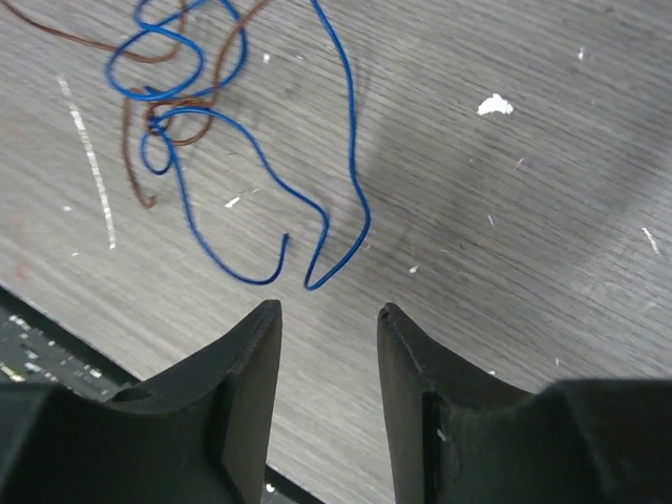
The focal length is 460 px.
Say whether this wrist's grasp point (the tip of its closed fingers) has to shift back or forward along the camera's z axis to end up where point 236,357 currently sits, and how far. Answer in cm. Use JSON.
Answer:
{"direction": "back", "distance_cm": 5.4}

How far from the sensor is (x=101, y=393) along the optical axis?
0.250m

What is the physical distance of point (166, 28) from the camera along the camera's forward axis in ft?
0.582

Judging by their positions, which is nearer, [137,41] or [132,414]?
[132,414]

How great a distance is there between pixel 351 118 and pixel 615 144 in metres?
0.085

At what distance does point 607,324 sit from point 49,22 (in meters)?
0.252

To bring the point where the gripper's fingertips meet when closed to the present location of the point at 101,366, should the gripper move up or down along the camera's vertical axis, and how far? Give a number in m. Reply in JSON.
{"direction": "down", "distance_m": 0.043}

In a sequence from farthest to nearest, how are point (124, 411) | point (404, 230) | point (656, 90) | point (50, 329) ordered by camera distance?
point (50, 329) → point (404, 230) → point (656, 90) → point (124, 411)

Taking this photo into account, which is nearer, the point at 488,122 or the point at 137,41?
the point at 488,122

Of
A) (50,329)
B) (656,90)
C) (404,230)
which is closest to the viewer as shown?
(656,90)

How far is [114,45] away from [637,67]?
190 millimetres

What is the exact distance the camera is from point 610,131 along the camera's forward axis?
13.8 centimetres

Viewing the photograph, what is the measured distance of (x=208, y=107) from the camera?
0.180 meters

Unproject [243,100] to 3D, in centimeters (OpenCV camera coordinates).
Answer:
(-3.6, -5.8, 17.5)

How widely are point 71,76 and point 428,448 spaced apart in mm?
213

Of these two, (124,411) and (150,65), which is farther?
(150,65)

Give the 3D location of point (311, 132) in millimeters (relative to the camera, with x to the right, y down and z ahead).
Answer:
(-9, -44, 170)

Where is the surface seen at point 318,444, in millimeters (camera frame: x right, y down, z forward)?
(-8, 90, 210)

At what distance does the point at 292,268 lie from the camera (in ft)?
0.617

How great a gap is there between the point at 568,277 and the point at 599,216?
0.88 inches

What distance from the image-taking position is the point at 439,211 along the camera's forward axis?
0.162 meters

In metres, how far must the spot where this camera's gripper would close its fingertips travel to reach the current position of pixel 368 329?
0.040

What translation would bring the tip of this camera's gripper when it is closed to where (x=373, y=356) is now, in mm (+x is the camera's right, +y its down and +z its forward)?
(18, 23, 38)

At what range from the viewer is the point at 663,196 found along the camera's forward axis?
0.138m

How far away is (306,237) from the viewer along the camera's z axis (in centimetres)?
18.2

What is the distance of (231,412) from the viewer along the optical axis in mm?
77

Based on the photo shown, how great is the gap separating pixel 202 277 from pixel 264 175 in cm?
5.8
